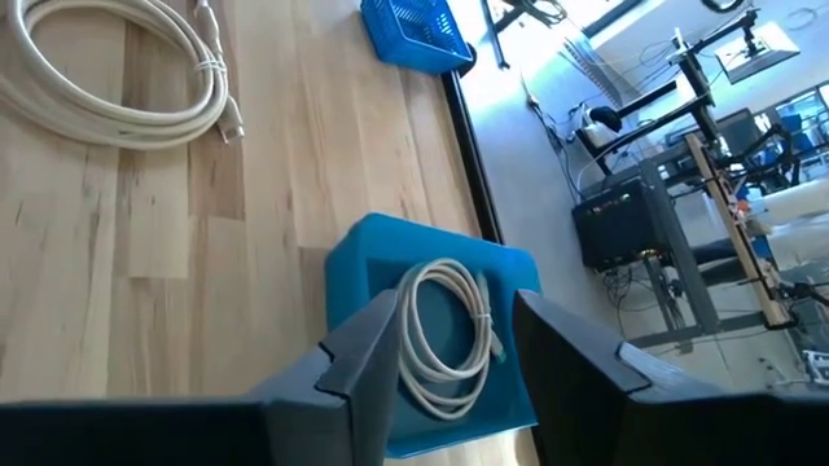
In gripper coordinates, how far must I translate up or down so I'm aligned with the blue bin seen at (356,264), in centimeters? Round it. Down 8 centimeters.
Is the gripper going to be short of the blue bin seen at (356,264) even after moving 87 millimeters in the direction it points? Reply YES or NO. YES.
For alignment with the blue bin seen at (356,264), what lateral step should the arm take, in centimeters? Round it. Left 6 centimeters.
